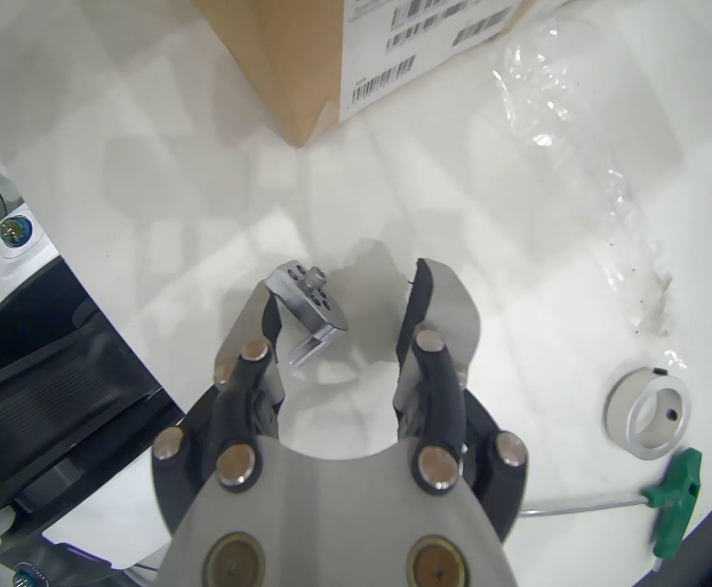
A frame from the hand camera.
I need the actual distance from the small metal bracket at pixel column 308, row 307 to the point at column 565, row 186, not the on-screen one. Tell me briefly.
Around 15.3 centimeters.

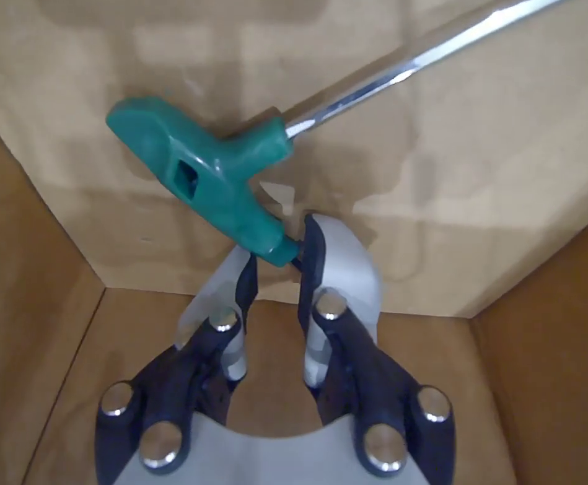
I need the actual distance from the green T-handle key at pixel column 196, row 174 to the point at column 368, row 339, not the on-screen one. Tell me briefly.
Around 7.2 centimeters.

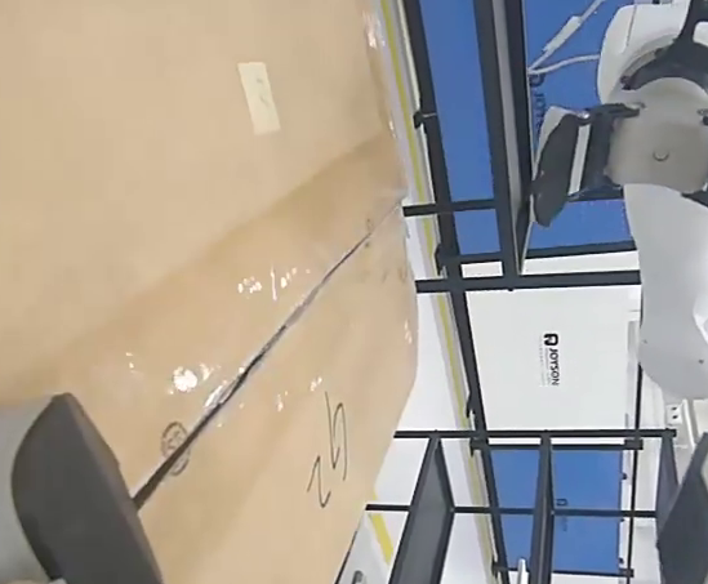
I need the actual distance from the point at column 102, row 246 to the point at column 544, row 346, not the on-screen one. Tell me briefly.
Around 360.1 centimeters.

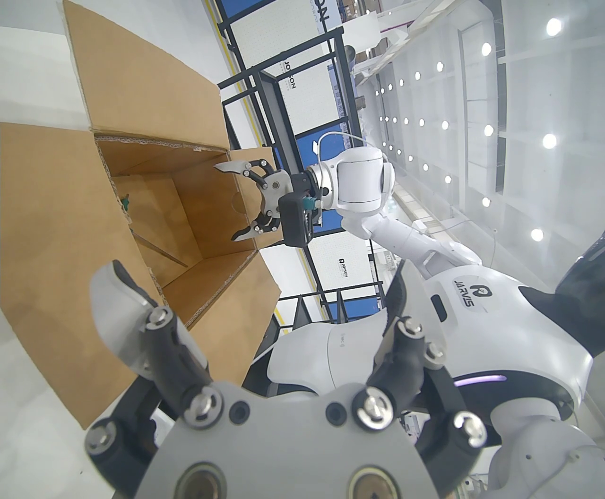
I need the actual distance from the point at column 412, row 26 to the point at column 333, row 190, not the on-screen one. Tell me briefly.
Around 561.9 centimeters.

